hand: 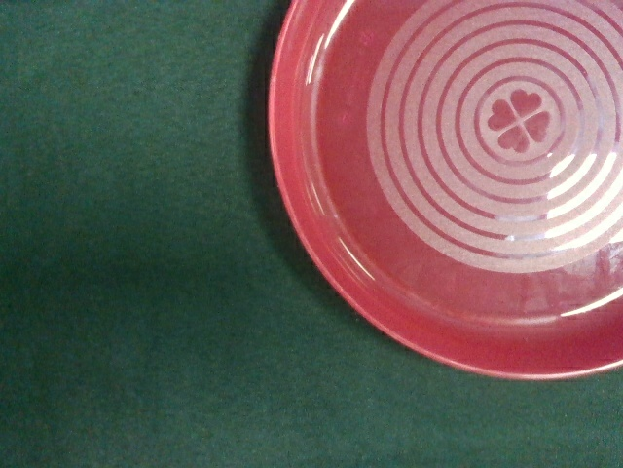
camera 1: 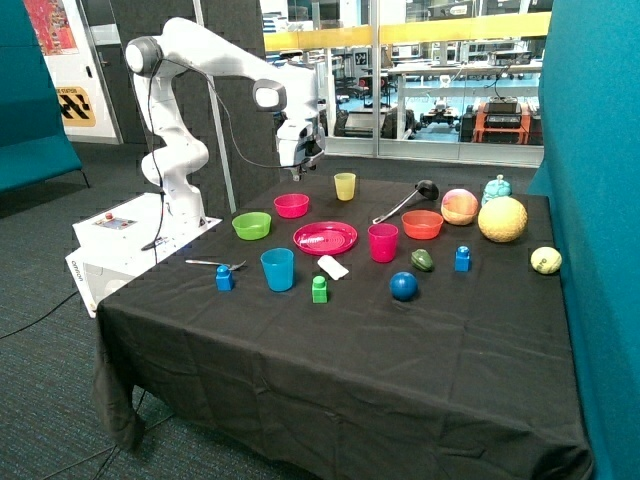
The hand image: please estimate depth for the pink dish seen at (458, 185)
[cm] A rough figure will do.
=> 22
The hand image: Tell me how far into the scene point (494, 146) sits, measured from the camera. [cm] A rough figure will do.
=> 22
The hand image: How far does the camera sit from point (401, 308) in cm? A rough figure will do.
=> 22
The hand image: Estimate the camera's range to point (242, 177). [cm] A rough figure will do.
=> 23
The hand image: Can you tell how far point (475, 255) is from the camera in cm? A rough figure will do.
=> 22
